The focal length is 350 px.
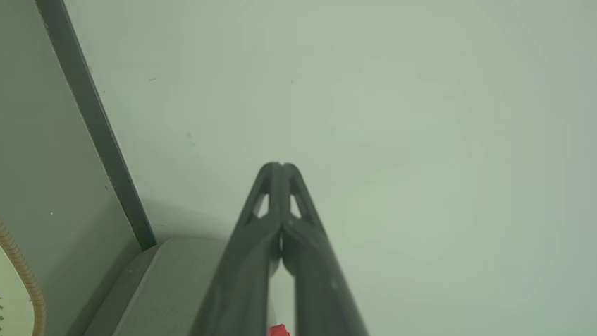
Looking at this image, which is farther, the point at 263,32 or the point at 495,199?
the point at 495,199

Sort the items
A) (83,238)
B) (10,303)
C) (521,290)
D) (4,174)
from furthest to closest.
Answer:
(521,290) > (83,238) > (4,174) > (10,303)

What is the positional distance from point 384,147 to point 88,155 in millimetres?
600

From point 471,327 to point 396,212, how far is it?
0.459 meters

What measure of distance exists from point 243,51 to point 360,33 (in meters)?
0.196

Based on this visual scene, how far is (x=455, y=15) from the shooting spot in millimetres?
528

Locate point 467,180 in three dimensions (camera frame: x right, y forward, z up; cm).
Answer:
(33.4, 68.3, -2.4)

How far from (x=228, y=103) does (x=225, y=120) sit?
36mm

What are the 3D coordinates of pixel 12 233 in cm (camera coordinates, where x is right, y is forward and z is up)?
(-45.0, 49.5, -10.4)

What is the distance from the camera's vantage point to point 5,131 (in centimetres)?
48.3

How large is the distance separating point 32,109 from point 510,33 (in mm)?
790

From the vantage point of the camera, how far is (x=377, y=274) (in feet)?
2.766

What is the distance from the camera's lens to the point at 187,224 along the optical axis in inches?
31.10

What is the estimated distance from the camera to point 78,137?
0.641 m

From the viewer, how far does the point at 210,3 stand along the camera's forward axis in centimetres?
53.0

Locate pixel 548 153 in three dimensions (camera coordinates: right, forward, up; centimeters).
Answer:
(46.0, 63.4, 2.7)

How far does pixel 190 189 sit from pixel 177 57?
0.289 meters

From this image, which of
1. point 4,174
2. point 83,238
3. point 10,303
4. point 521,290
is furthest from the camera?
point 521,290

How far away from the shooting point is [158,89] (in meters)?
0.612

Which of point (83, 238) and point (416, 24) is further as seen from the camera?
point (83, 238)

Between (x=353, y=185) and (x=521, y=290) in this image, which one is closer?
(x=353, y=185)

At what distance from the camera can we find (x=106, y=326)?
0.614m

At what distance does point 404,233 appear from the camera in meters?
0.767
